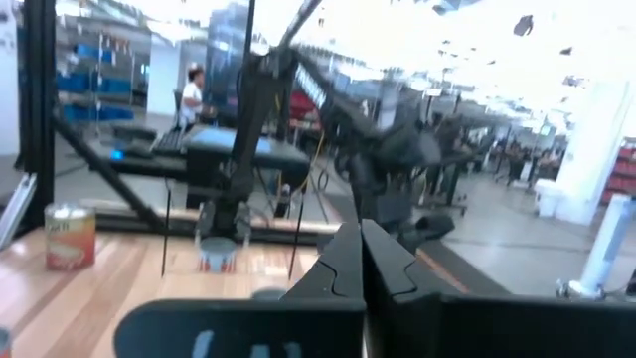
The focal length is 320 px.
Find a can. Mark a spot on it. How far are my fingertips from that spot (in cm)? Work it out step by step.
Where the fingertips would meet: pixel (354, 236), depth ≈ 10.9 cm
Can: pixel (70, 218), depth ≈ 51.2 cm
Ahead = object depth - fingertip depth = 51.2 - 10.9 = 40.3 cm
Right of the fingertips ≈ -41.6 cm
Down from the fingertips ≈ 4.0 cm
Straight-line distance = √(ahead² + right² + down²) = √(40.3² + (-41.6)² + 4.0²) = 58.1 cm
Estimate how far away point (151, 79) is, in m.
4.451
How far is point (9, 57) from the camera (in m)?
3.097
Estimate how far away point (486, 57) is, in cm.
457.5
